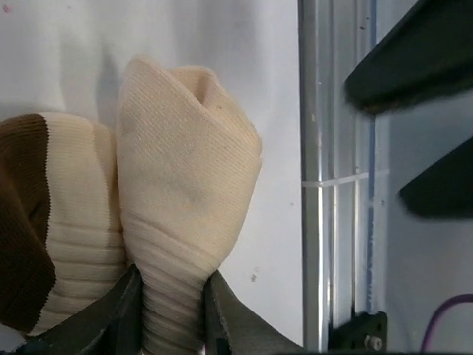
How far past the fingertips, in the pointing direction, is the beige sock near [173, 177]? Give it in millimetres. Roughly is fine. 12 mm
